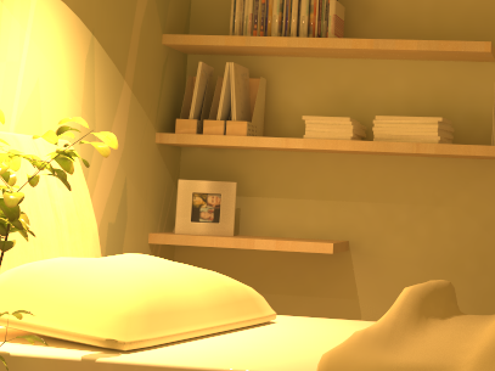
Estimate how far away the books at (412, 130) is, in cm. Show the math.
Opposite edges: (373, 129), (452, 130)
Real span ≈ 31.7 cm
Span in pixels = √((452 − 373)² + (130 − 129)²) = 79 px
Focal length ≈ 1080 px
Depth = focal length × real span / span in pixels = 1080 × 31.7 / 79 = 433.4 cm
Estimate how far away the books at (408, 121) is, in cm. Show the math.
Opposite edges: (373, 121), (452, 124)
Real span ≈ 31.7 cm
Span in pixels = √((452 − 373)² + (124 − 121)²) = 79 px
Depth = focal length × real span / span in pixels = 1080 × 31.7 / 79 = 433.4 cm
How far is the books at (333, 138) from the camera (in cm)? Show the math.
Opposite edges: (303, 138), (365, 138)
Real span ≈ 25.1 cm
Span in pixels = 365 − 303 = 62 px
Depth = focal length × real span / span in pixels = 1080 × 25.1 / 62 = 437.2 cm
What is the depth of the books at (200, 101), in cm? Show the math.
Opposite edges: (209, 65), (195, 132)
Real span ≈ 28.5 cm
Span in pixels = √((209 − 195)² + (132 − 65)²) = 68 px
Depth = focal length × real span / span in pixels = 1080 × 28.5 / 68 = 452.6 cm
